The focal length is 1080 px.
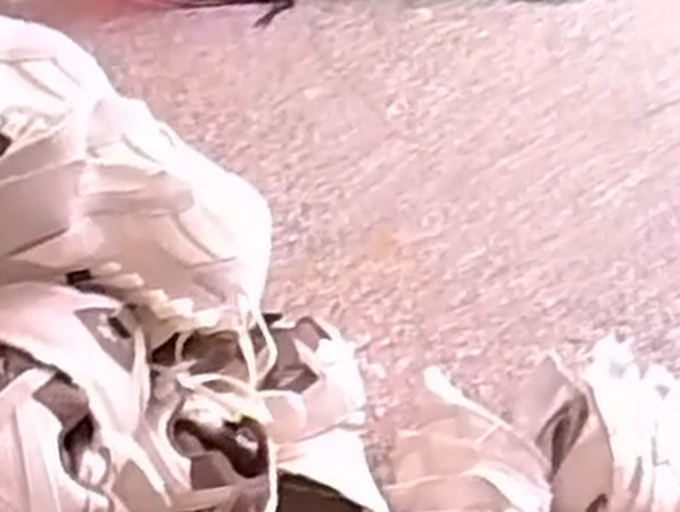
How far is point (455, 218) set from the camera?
133.8 centimetres

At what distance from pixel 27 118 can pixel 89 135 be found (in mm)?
34

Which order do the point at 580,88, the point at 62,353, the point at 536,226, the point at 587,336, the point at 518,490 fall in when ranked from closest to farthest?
the point at 62,353, the point at 518,490, the point at 587,336, the point at 536,226, the point at 580,88

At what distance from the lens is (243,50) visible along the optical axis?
1.622 metres

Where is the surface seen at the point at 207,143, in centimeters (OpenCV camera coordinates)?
(-17.8, -15.0, 147.3)

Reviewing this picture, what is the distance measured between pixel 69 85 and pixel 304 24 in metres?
1.058

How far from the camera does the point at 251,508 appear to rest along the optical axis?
0.642 metres

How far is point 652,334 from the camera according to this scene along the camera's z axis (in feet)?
3.855

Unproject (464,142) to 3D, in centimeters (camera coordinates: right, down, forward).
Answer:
(16.6, -15.0, 143.7)

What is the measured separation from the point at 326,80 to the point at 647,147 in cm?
45.4

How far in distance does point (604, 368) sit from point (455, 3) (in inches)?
32.98

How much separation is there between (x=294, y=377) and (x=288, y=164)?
27.72 inches

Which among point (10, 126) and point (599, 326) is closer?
point (10, 126)

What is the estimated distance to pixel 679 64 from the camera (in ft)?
4.935

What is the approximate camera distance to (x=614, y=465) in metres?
0.911

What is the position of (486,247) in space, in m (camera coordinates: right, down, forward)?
(0.177, -0.010, 1.298)

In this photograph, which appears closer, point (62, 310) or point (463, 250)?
point (62, 310)

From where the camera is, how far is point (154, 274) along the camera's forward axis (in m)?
0.609

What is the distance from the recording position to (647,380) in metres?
1.009

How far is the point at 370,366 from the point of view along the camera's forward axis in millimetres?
1170

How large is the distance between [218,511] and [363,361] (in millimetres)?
553

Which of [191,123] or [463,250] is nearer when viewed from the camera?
[463,250]

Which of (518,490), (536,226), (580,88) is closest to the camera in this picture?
(518,490)
